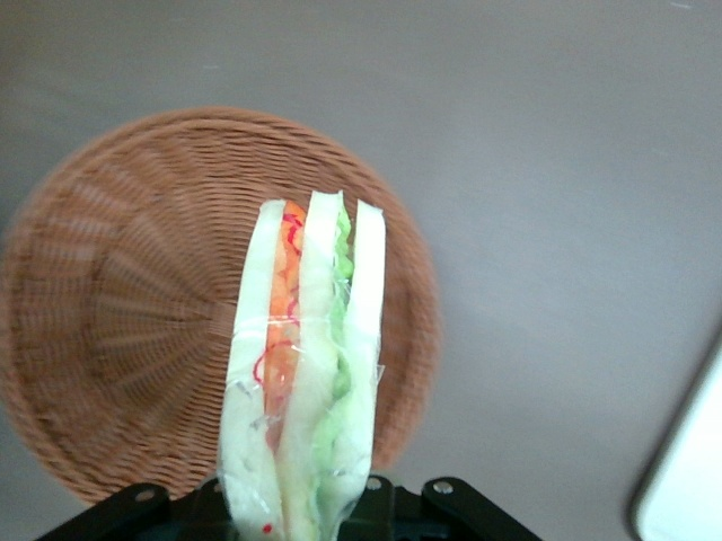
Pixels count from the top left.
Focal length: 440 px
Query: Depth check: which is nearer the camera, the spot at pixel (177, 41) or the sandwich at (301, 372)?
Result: The sandwich at (301, 372)
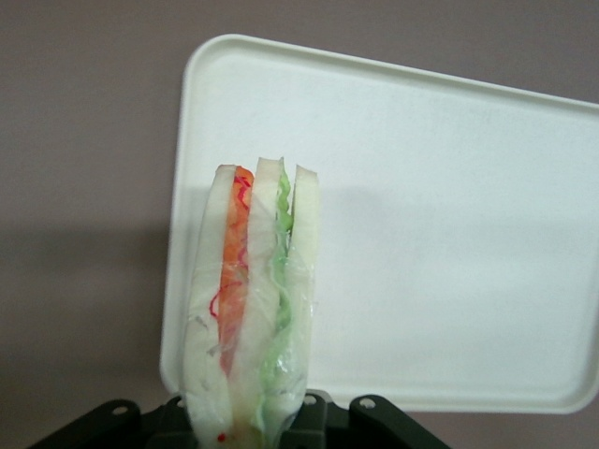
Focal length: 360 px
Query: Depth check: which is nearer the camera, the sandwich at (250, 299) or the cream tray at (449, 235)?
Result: The sandwich
